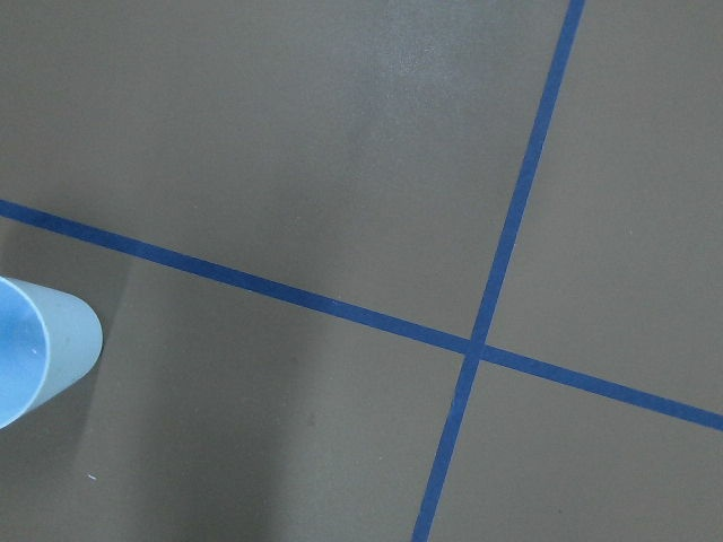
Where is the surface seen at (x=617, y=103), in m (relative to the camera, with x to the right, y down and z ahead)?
(0.170, -0.110, 0.346)

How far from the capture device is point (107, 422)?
1.059ft

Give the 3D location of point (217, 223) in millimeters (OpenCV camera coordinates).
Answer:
(-91, -29, 330)

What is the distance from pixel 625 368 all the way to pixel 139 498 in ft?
1.053

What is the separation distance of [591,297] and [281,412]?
0.214 m

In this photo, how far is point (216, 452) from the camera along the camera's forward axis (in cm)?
32.6

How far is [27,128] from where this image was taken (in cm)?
32.4

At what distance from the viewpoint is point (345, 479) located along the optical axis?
330 millimetres

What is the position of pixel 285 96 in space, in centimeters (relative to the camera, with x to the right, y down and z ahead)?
(-4.9, -11.1, 33.4)

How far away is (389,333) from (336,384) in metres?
0.047

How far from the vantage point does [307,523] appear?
12.93 inches

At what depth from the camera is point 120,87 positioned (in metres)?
0.328

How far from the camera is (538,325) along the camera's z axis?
0.340 meters

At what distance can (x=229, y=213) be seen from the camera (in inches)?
13.00

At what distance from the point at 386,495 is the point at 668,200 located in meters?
0.268

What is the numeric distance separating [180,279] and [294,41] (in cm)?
16.9

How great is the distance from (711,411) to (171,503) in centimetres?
35.5

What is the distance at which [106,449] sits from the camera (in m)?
0.322
